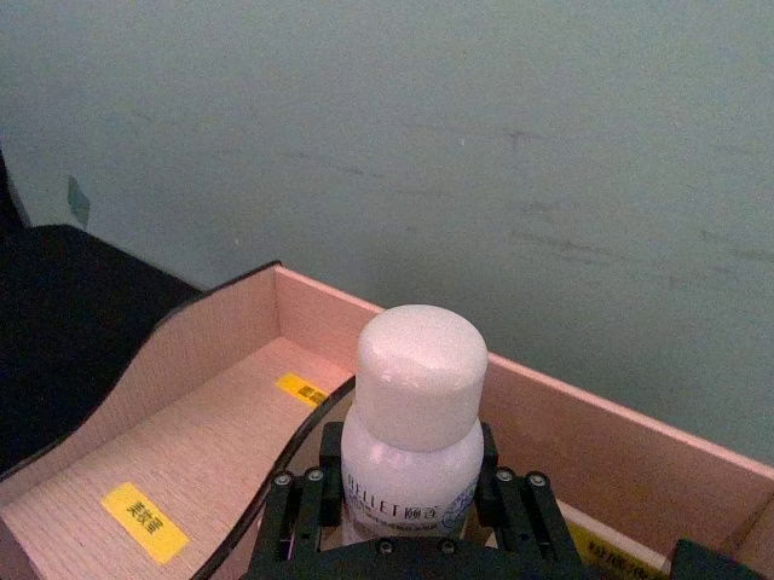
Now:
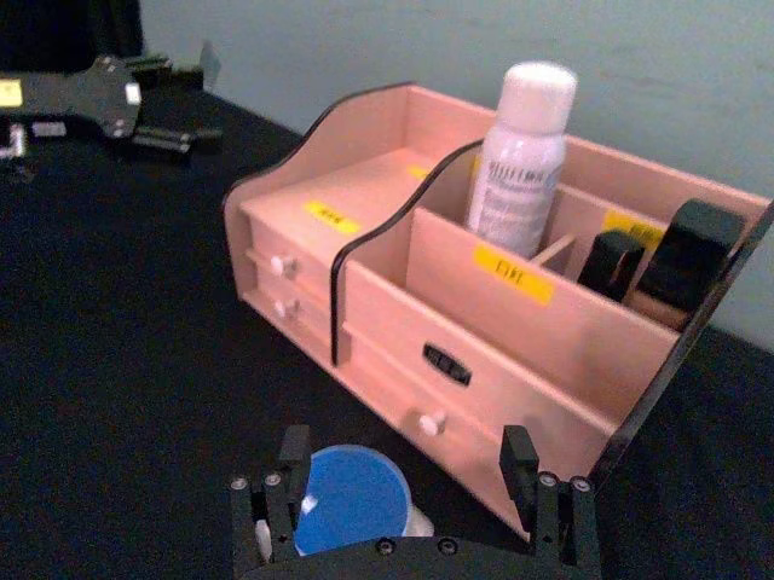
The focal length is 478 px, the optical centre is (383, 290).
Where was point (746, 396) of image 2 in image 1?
out of view
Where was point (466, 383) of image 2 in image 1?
out of view
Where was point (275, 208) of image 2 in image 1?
[54, 516]
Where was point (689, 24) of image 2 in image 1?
[613, 184]
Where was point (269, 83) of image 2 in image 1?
[143, 227]
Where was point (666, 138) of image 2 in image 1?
[608, 311]
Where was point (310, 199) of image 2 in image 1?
[117, 482]
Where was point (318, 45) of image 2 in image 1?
[188, 189]
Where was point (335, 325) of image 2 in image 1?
out of view
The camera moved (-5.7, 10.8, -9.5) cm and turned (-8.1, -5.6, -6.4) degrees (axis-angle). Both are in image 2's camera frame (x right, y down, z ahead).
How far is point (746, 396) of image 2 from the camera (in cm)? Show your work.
In image 1: out of view, so can't triangulate
Depth: about 32.6 cm
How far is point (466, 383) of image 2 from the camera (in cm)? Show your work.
In image 1: out of view, so can't triangulate
Depth: about 23.6 cm
